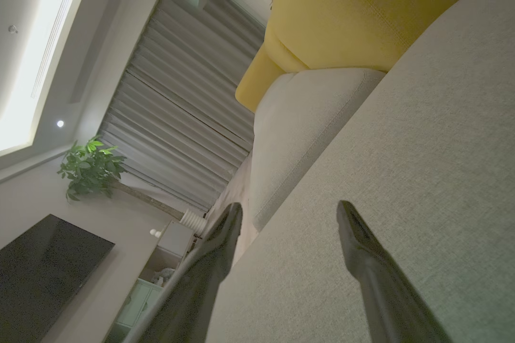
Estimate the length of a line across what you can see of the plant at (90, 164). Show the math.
Real size ≈ 69.0 cm
Opposite edges: (88, 140), (94, 194)
Apparent size = sqrt((94 - 88)^2 + (194 - 140)^2) = 54 px
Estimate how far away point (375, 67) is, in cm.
61.6
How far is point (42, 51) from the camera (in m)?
2.212
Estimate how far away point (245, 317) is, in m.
0.316
